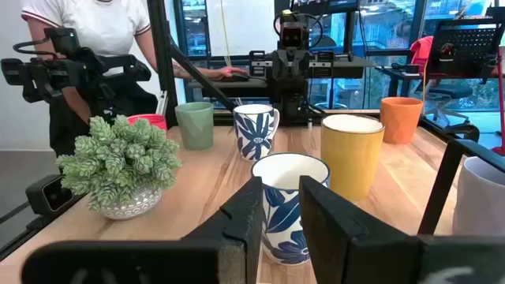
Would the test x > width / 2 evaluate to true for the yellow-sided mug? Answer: yes
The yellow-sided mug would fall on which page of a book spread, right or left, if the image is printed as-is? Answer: right
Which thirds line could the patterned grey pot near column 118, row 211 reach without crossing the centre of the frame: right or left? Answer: left
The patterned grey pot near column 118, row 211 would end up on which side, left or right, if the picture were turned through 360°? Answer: left
